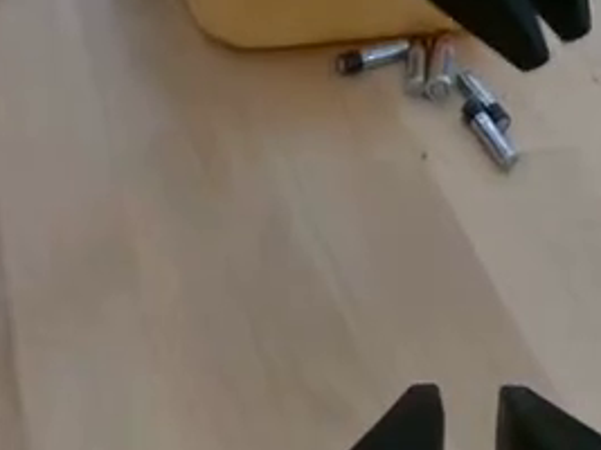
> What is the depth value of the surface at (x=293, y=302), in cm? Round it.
~28 cm
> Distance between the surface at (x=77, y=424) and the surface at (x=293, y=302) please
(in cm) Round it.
~9 cm
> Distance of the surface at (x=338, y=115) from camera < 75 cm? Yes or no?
yes
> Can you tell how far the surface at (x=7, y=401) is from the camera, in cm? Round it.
~24 cm
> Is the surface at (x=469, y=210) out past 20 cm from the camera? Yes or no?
yes
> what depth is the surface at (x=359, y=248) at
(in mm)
~298 mm
